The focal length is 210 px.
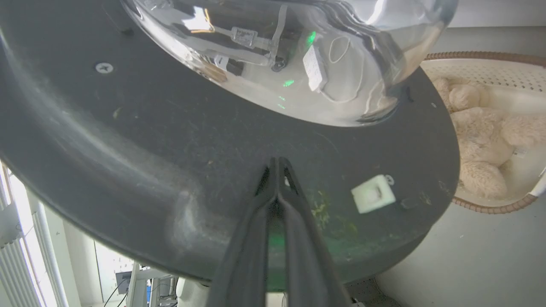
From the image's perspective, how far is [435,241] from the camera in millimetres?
498

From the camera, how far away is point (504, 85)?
1.197 feet

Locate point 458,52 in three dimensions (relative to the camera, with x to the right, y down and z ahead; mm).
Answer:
(323, -171, 350)

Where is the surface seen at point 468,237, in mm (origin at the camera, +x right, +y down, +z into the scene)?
(425, 189, 436)

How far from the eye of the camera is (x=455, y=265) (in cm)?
45.4

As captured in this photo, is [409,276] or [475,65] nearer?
[475,65]

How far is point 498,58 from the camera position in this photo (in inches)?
11.77

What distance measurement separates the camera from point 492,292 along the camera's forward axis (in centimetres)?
38.8

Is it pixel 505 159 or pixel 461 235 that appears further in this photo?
pixel 461 235

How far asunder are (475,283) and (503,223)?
0.14 metres

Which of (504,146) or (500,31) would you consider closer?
(504,146)

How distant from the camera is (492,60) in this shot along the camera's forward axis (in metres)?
0.31

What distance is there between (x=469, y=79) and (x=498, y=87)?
0.168 ft

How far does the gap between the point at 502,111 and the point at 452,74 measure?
11.3 cm

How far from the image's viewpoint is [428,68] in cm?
42.3

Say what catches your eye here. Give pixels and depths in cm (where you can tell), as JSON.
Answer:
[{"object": "washing machine door", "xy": [170, 141]}, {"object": "small white square catch", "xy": [373, 194]}, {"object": "basket", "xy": [482, 56], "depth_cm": 31.8}, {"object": "clear glass bowl", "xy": [298, 64]}, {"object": "plush toy", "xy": [477, 128], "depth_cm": 34.9}]

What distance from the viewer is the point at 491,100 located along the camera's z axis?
15.18 inches

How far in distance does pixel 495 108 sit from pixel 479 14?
0.576 ft
